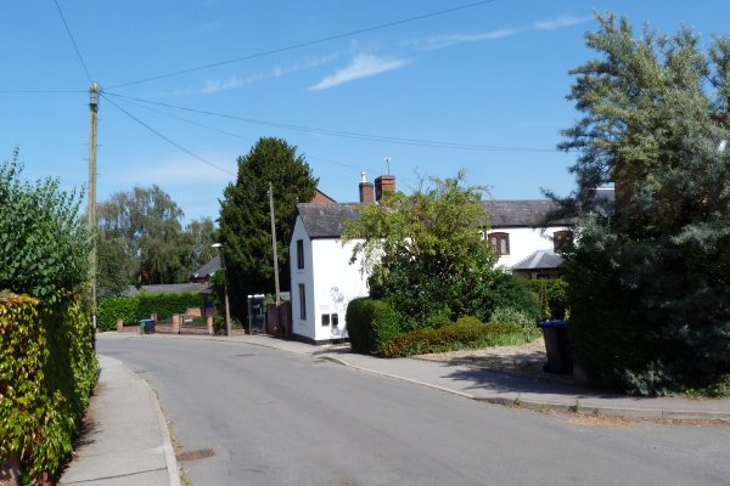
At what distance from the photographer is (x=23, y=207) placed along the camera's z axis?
878 cm

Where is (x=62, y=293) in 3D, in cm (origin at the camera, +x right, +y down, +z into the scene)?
(-402, 67, 939)

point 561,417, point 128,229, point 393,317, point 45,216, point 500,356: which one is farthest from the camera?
point 128,229

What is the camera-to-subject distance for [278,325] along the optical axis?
37.2 metres

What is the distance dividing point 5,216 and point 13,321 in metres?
1.98

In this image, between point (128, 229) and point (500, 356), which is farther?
point (128, 229)

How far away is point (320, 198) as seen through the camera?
55344mm

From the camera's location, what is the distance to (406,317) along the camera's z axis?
2308 centimetres

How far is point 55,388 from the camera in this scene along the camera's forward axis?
28.7 feet

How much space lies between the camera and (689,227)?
10695 mm

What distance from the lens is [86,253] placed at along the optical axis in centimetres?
1034

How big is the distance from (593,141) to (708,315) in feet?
11.1

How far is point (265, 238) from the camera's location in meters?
40.7

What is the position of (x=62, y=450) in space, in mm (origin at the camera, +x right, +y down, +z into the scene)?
(-3564, 2445, 8328)

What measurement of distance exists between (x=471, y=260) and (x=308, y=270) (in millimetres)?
9781

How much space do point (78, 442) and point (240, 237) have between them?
30.6m

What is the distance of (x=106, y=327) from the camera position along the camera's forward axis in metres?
55.9

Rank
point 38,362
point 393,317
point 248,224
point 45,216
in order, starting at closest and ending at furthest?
1. point 38,362
2. point 45,216
3. point 393,317
4. point 248,224

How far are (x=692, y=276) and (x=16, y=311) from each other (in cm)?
970

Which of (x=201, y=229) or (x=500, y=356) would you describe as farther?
(x=201, y=229)

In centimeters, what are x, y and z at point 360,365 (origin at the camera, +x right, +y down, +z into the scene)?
(-13, 361, 2084)

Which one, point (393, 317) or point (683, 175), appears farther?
point (393, 317)

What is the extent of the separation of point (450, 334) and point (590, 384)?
870 cm
